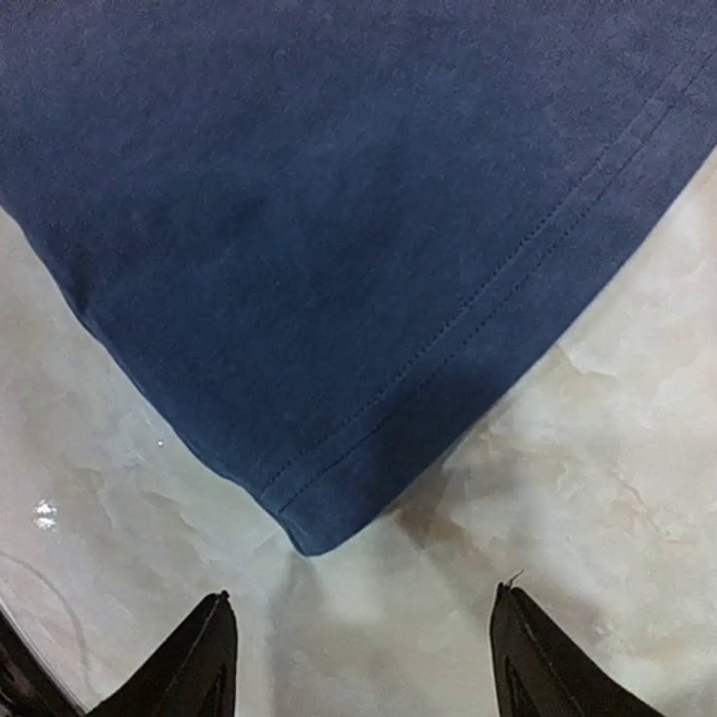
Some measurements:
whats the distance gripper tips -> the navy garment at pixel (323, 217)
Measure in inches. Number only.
3.9
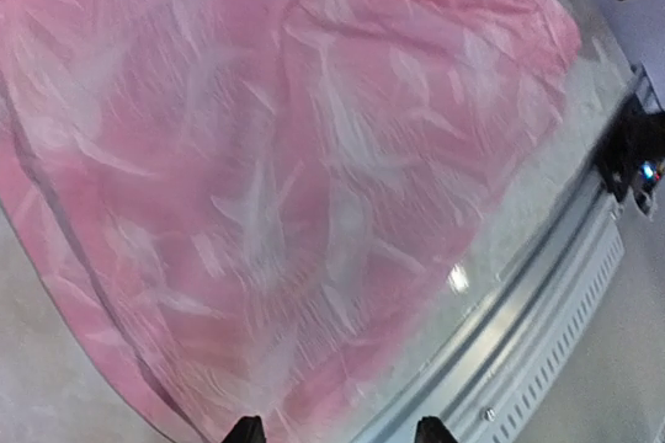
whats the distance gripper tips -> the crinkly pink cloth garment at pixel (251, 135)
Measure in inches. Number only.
7.4
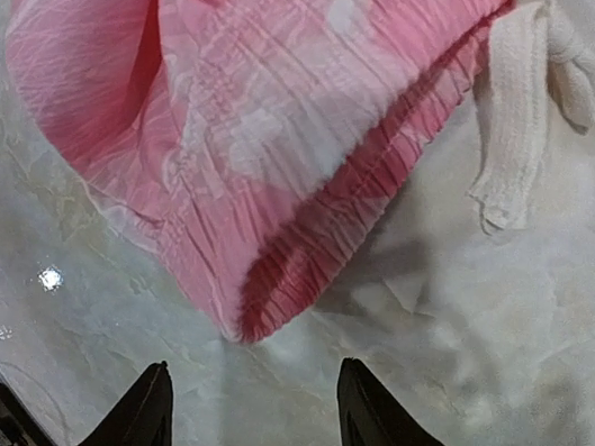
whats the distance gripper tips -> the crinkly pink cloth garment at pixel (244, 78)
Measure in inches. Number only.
3.0
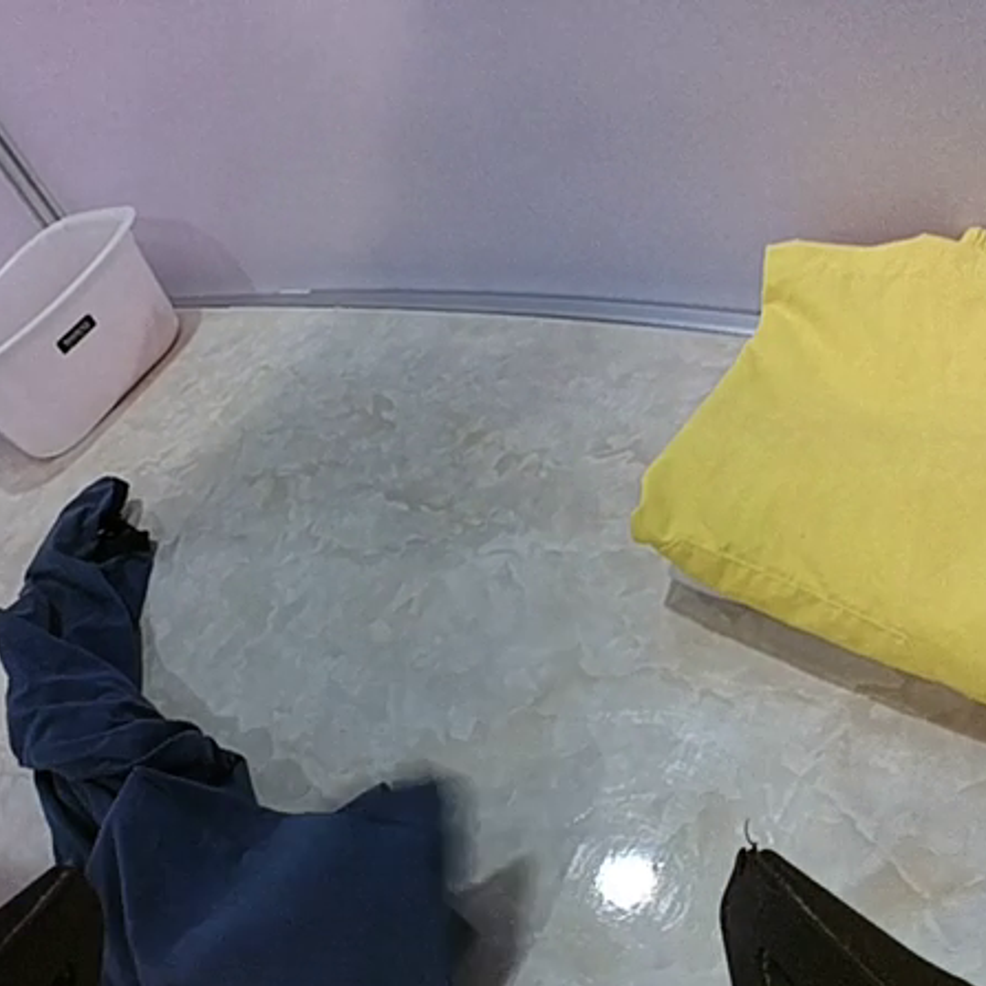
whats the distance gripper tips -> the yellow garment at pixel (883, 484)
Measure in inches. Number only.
10.9
